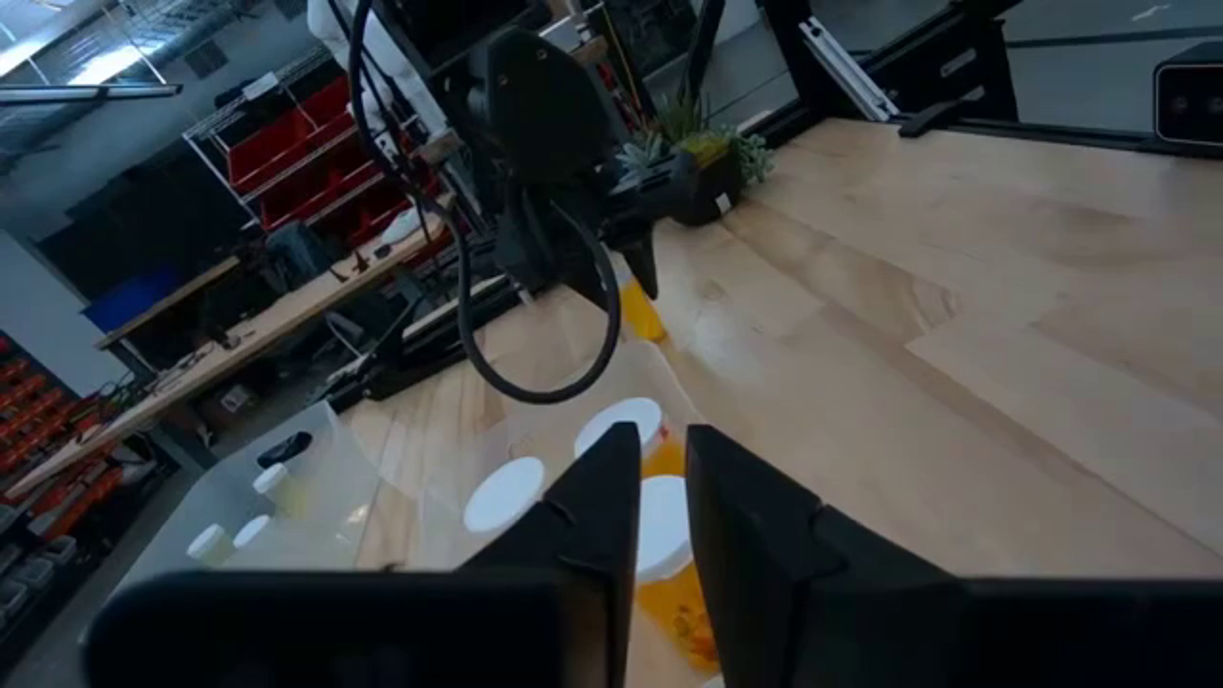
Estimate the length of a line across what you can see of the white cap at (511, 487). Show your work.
Real size ≈ 4.4 cm
Opposite edges: (469, 530), (538, 461)
Apparent size = √((538 - 469)² + (530 - 461)²) = 98 px
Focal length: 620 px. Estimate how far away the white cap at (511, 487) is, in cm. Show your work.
Distance from the camera = focal length · real size / apparent size = 620 · 4.4 / 98 = 27.8 cm
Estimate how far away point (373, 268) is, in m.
2.17
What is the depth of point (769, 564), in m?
0.07
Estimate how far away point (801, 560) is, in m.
0.06
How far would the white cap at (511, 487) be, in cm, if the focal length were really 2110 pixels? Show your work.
Distance from the camera = focal length · real size / apparent size = 2110 · 4.4 / 98 = 94.7 cm
